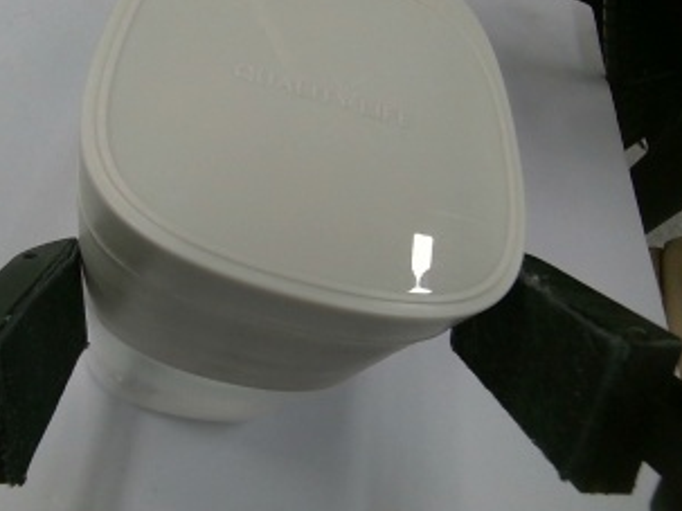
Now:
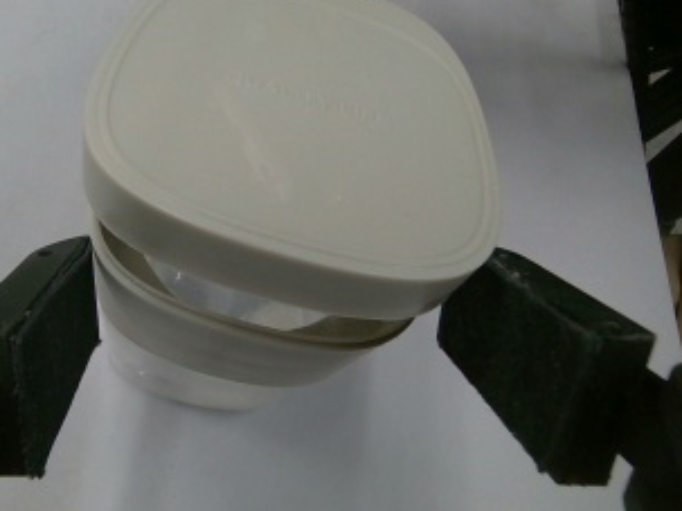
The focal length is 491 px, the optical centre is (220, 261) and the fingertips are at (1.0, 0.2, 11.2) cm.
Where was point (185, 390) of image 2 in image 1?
[173, 399]
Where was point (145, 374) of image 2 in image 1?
[124, 381]
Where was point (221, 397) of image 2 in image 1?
[209, 405]
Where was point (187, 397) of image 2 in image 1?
[174, 407]
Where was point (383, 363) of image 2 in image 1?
[379, 371]
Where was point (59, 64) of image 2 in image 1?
[34, 48]
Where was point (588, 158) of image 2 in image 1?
[575, 166]
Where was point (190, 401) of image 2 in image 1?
[176, 412]
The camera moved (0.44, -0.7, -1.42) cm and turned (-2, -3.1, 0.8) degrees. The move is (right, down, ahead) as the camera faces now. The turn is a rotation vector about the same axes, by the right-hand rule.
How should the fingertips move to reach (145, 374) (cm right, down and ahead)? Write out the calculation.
In image 1: (124, 381)
Lens distortion: small
Without the rotation = (124, 381) rotated by (2, 3.1, -0.8) degrees = (153, 363)
Disparity in y = 363 - 374 = -11 px
Pixels from centre = 363 - 261 = 102 px
Depth = (focal length * move down - pixels from centre * move ahead) / disparity = (491 * (-0.7) - 102 * (-1.42)) / (-11) = (-343.7 - (-144.84)) / (-11) = -198.86 / (-11) = 18.1 cm
Right of the camera = (x - centre x) * depth / focal length = (145 - 220) * 18.1 / 491 = -2.8 cm
Down from the camera = (y - centre y) * depth / focal length = (374 - 261) * 18.1 / 491 = 4.2 cm
Offset = (right, down, depth) - fingertips = (-2.8, 4.2, 18.1) - (1.0, 0.2, 11.2) = (-3.8, 4.0, 6.9) cm
Between the fingers? no
